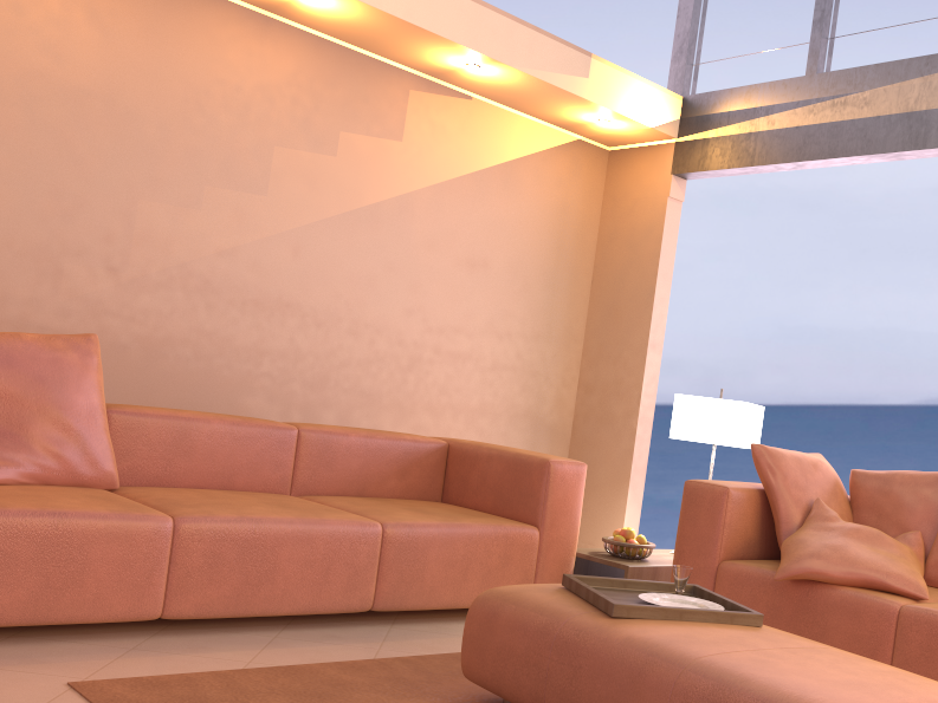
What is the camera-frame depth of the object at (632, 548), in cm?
455.8
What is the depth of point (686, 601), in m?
2.897
